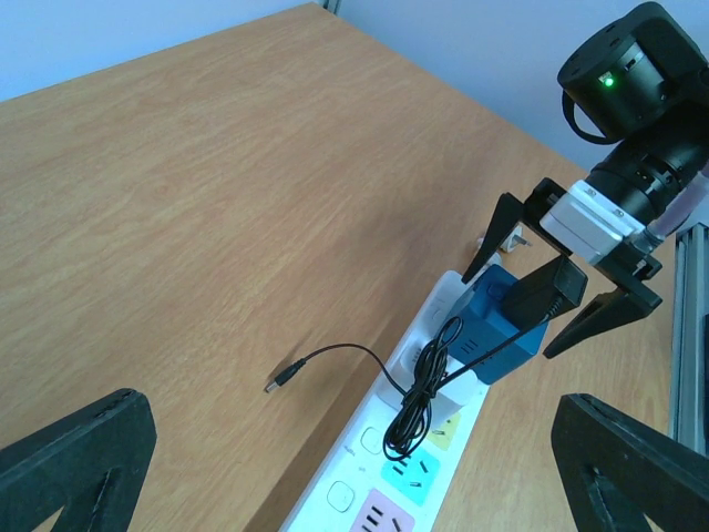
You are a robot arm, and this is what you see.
### Can you tell me whether the spot at pixel (585,217) or the spot at pixel (339,131) is closer to the camera?
the spot at pixel (585,217)

### Is it the spot at pixel (278,80) or the black plug at pixel (545,290) that's closer to the camera?
the black plug at pixel (545,290)

### Could you figure out which of the spot at pixel (34,170) and the spot at pixel (428,212) is farther away?
the spot at pixel (428,212)

### Tell me the distance between the spot at pixel (278,80) and the spot at pixel (339,131). In mm, please. Don't use digits.
one hundred fourteen millimetres

### What is the depth value of the spot at pixel (480,239) in mm? Don't use digits.
four hundred eighty-nine millimetres

### Work out how far the spot at pixel (480,239) is from the black plug at pixel (545,290). In mm, please. Don't use digits.
two hundred thirteen millimetres

### Estimate the real-world distance between the spot at pixel (34,170) and the spot at pixel (312,184). In mm, please. Don't use digits.
two hundred fifty-three millimetres

### Range to the spot at pixel (312,184) in mm? Don't use digits.
four hundred seventy millimetres

